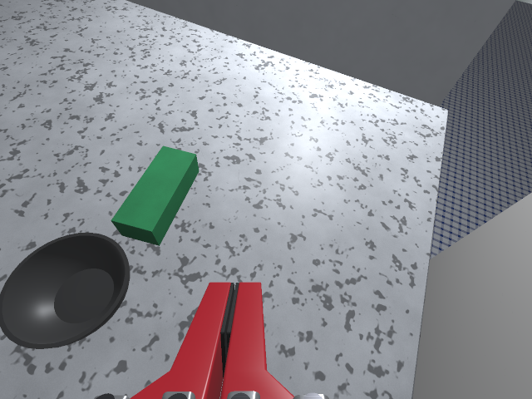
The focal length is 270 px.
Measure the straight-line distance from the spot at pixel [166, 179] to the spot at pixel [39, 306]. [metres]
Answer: 0.15 metres
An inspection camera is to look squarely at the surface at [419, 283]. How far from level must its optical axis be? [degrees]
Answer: 90 deg
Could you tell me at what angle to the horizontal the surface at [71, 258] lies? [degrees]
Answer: 53 deg
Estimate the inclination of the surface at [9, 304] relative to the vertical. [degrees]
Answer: 12 deg
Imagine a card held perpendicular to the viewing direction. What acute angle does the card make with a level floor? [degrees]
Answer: 36 deg
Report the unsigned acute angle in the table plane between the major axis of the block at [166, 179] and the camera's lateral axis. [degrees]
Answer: 76 deg
